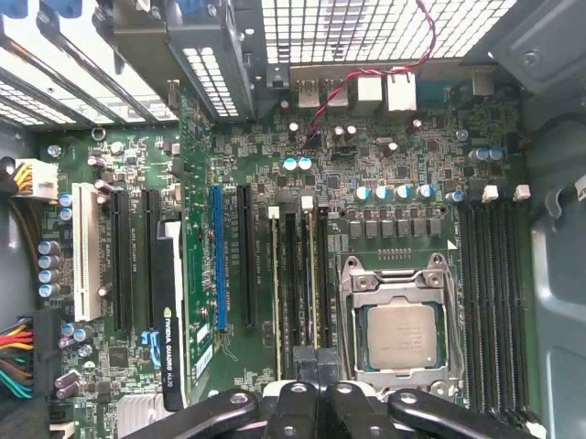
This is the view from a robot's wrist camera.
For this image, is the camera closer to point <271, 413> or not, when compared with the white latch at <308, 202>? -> Yes.
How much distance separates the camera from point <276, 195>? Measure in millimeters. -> 238 millimeters.
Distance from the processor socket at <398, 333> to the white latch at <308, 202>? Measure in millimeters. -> Around 101 millimeters.
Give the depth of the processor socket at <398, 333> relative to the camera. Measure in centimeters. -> It's roughly 22.9 centimeters from the lens.
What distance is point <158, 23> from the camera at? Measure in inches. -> Roughly 5.2 inches.
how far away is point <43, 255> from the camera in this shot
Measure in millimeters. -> Approximately 229 millimeters.
